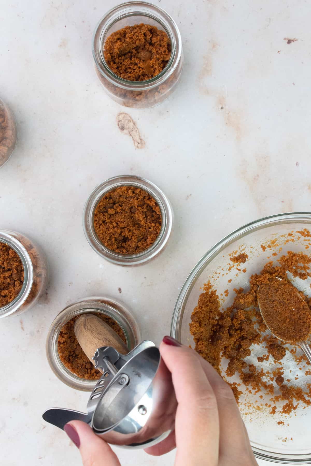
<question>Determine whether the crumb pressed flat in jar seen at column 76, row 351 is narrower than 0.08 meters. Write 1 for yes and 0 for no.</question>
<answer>1</answer>
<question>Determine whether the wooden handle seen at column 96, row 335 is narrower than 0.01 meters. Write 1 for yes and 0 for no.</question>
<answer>0</answer>
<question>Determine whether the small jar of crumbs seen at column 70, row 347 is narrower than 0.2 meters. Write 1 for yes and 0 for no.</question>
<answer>1</answer>
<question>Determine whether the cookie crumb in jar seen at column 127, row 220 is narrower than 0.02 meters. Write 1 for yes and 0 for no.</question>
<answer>0</answer>
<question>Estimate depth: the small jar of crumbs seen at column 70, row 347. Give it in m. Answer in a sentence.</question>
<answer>The small jar of crumbs seen at column 70, row 347 lies at roughly 0.400 meters from the camera.</answer>
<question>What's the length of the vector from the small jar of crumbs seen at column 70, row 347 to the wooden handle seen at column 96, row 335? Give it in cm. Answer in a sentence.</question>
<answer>The wooden handle seen at column 96, row 335 lies at a distance from the small jar of crumbs seen at column 70, row 347 of about 4.3 centimeters.</answer>
